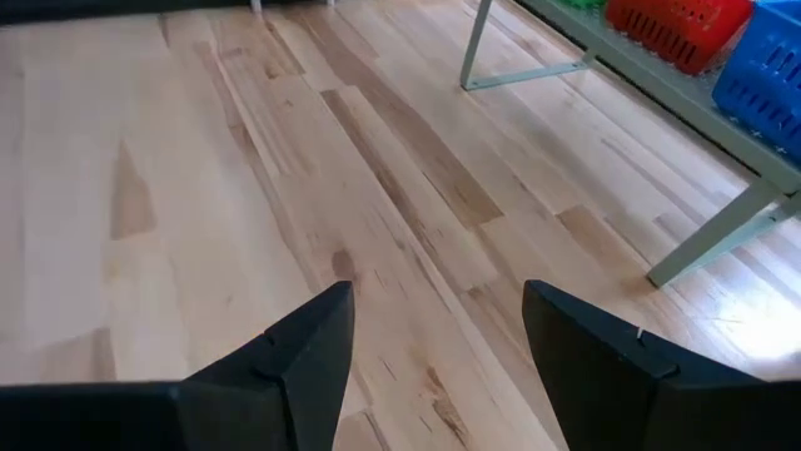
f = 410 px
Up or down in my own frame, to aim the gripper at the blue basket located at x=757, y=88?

up

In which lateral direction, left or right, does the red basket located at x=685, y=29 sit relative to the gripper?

right

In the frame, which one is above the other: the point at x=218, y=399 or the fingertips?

the fingertips

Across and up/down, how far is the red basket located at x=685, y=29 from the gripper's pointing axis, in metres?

right 0.180 metres, then up 0.084 metres

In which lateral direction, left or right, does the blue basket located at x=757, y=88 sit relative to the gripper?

right

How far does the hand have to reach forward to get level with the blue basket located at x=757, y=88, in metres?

0.155 metres

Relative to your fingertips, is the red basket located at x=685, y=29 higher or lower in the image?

higher

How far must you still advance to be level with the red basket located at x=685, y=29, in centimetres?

21.2 centimetres

